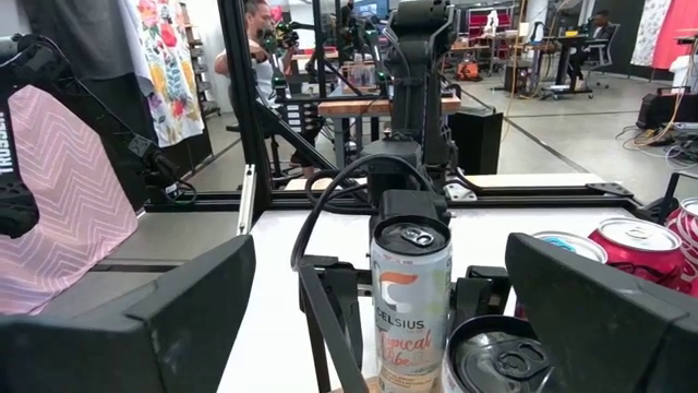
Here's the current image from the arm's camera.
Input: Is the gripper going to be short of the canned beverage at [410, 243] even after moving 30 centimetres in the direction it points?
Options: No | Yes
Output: No
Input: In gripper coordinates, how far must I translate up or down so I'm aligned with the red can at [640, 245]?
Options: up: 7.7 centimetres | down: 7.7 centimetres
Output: down: 7.7 centimetres
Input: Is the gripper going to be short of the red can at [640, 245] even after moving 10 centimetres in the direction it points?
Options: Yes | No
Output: Yes
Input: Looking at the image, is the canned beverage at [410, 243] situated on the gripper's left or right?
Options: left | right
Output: right
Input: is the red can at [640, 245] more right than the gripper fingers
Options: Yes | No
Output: Yes
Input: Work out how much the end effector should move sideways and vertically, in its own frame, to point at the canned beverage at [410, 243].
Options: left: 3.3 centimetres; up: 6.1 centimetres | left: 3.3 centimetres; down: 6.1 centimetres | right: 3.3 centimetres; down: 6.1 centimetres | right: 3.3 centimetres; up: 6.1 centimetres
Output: right: 3.3 centimetres; down: 6.1 centimetres
